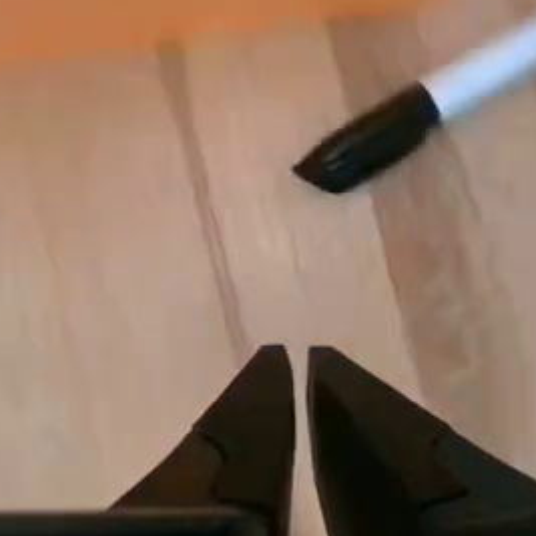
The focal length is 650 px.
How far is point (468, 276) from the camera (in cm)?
17.0
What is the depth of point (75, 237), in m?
0.19
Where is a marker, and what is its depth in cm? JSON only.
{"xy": [382, 135], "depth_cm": 16.6}
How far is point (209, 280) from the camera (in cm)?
18.3
